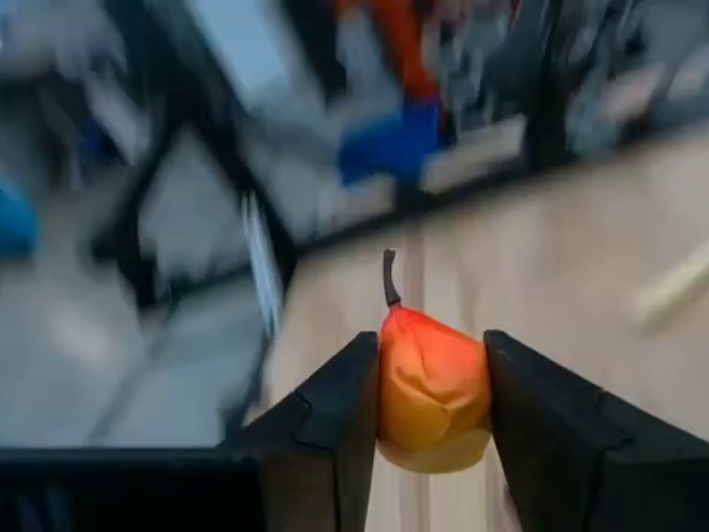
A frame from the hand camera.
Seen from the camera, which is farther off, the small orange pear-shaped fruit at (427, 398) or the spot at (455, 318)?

spot at (455, 318)

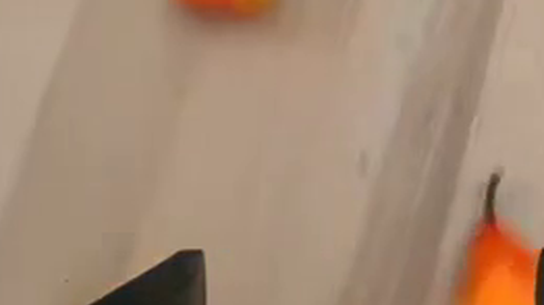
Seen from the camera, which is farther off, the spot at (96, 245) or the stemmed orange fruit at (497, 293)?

spot at (96, 245)

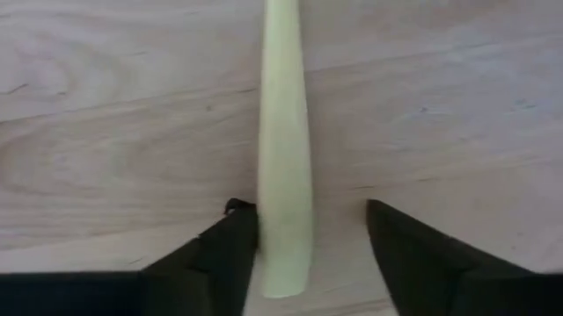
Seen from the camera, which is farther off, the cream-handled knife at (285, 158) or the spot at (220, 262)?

cream-handled knife at (285, 158)

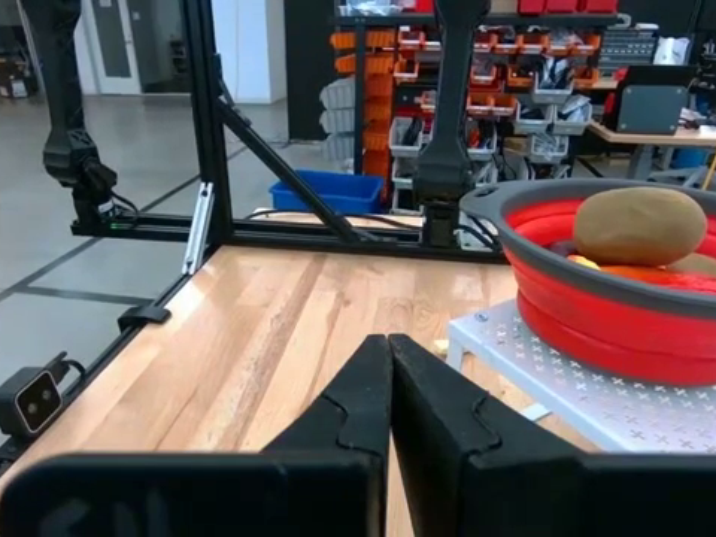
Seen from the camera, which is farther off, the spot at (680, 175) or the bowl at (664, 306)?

spot at (680, 175)

